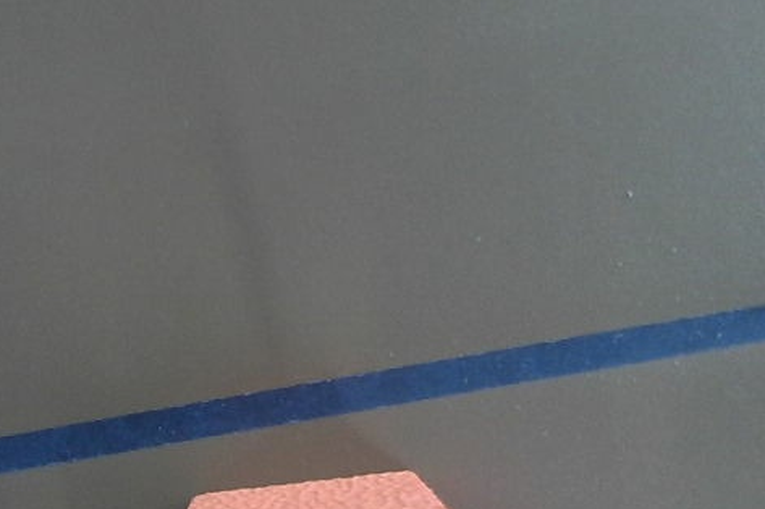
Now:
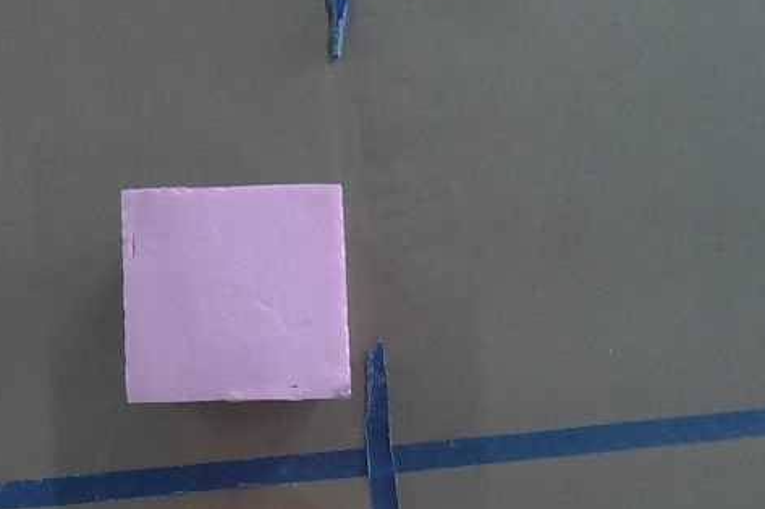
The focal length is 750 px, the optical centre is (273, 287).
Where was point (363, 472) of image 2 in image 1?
out of view
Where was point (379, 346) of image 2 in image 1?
out of view
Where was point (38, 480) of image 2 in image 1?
out of view
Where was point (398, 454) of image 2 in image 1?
out of view
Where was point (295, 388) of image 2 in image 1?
out of view
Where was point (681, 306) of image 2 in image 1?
[72, 276]
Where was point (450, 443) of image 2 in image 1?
out of view
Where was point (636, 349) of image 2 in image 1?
[13, 340]
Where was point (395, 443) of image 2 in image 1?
out of view
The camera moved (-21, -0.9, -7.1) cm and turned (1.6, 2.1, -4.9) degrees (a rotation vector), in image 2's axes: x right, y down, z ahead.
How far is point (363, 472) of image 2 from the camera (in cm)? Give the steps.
Same point in image 1: out of view, so can't triangulate
Depth by eye ~ 26.5 cm
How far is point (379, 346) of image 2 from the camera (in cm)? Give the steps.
Same point in image 1: out of view, so can't triangulate
Depth by eye ~ 26.9 cm
